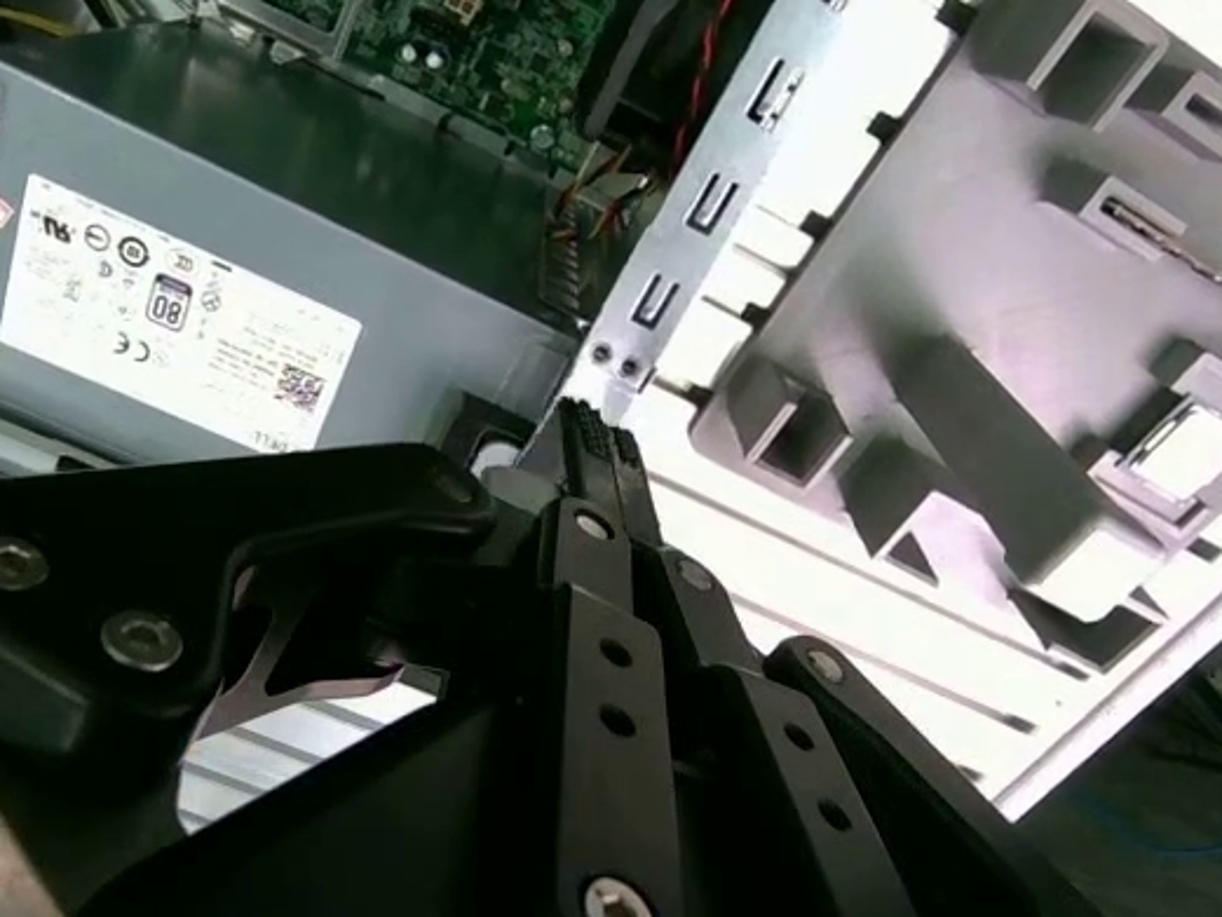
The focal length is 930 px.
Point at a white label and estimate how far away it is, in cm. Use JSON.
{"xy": [118, 303], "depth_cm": 21.3}
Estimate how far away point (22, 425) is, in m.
0.229
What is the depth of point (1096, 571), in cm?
24.9
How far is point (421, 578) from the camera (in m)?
0.113
